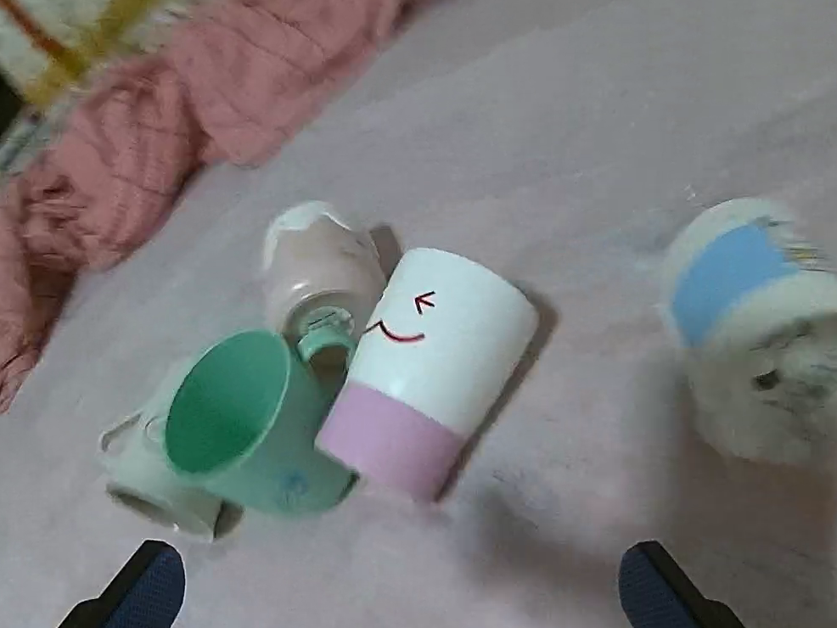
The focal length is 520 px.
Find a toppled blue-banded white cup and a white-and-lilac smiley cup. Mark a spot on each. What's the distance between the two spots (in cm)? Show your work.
Toppled blue-banded white cup: at (772, 345), depth ≈ 12.2 cm
White-and-lilac smiley cup: at (428, 371), depth ≈ 21.7 cm
Difference across the image ≈ 9.6 cm
Depth difference = 21.7 - 12.2 = 9.5 cm
Total distance = √(difference across the image² + depth difference²) = √(9.6² + 9.5²) = 13.5 cm
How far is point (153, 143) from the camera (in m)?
0.75
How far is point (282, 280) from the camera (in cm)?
29.8
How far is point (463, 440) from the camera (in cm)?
23.6
